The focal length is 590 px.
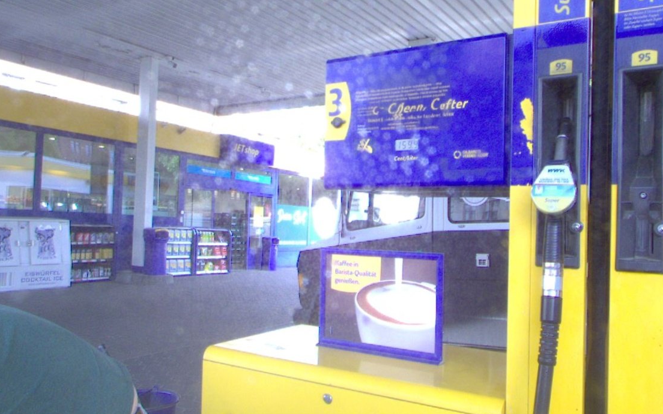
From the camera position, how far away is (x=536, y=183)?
1175 mm

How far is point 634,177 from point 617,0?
0.34m

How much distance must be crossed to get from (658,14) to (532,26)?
32 cm

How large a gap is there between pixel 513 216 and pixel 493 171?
118 millimetres

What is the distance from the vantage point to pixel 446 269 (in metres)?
5.59

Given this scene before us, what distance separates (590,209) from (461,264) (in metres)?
4.28

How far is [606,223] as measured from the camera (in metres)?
1.24

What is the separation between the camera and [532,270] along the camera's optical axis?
16.8ft

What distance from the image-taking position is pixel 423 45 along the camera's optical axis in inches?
53.4

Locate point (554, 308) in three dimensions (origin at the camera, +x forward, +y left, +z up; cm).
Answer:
(504, -194, -83)

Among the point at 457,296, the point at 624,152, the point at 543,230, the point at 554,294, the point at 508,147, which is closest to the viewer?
the point at 508,147

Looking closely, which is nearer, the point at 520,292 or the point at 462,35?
the point at 462,35

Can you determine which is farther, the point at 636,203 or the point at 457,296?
the point at 457,296

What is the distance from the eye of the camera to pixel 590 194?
1.30 meters

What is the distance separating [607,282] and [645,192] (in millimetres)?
4017

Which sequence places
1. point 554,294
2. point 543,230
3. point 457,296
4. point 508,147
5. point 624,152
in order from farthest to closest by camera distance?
point 457,296 > point 554,294 > point 624,152 > point 543,230 > point 508,147

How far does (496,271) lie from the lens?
17.3 ft

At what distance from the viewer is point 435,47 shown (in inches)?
52.9

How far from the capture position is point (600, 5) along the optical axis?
134 cm

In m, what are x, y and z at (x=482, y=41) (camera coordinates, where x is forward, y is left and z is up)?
(1.26, -0.33, 0.34)

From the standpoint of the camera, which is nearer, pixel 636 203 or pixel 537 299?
pixel 636 203

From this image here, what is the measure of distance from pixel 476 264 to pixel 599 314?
1.05m

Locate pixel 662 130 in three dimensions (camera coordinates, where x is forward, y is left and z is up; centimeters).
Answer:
(120, -68, 15)
